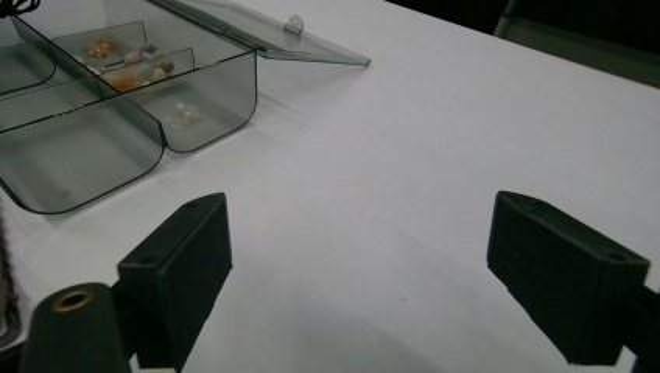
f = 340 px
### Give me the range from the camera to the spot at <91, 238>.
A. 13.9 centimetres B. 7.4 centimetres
A.

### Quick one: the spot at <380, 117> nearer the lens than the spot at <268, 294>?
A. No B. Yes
A.

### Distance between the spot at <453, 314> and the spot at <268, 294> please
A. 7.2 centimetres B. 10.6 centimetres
A.

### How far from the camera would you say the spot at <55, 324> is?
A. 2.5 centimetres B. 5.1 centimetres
B.

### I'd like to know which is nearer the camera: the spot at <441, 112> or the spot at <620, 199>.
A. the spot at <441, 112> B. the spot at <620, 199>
B.

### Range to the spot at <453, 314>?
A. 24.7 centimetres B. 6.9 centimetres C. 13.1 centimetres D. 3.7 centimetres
C.

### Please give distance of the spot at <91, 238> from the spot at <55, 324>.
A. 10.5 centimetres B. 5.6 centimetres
A.

